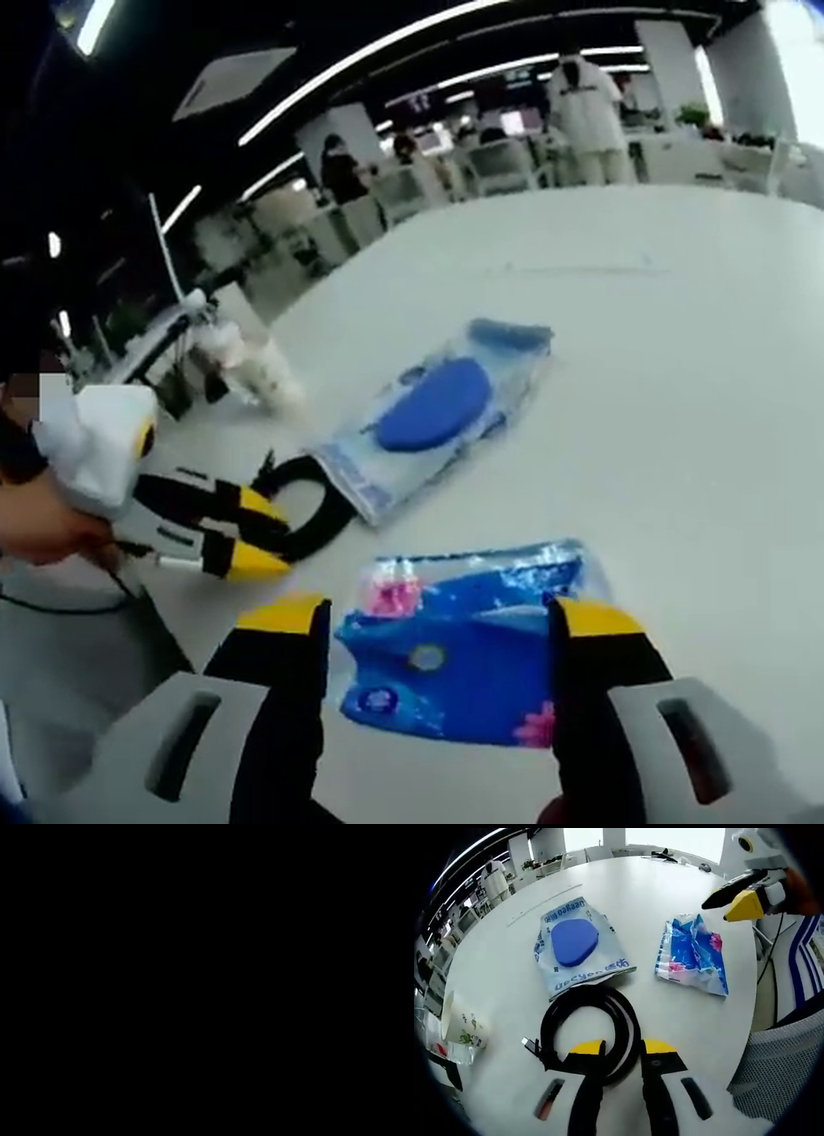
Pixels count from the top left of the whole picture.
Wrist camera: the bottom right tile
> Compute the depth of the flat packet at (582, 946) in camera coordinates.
approximately 17.7 centimetres
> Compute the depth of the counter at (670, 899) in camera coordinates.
approximately 28.6 centimetres
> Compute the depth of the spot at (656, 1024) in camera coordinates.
approximately 13.2 centimetres
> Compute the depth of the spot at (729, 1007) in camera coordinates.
approximately 13.6 centimetres
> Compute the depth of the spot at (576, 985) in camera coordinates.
approximately 13.2 centimetres
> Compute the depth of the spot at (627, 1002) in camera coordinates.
approximately 13.8 centimetres
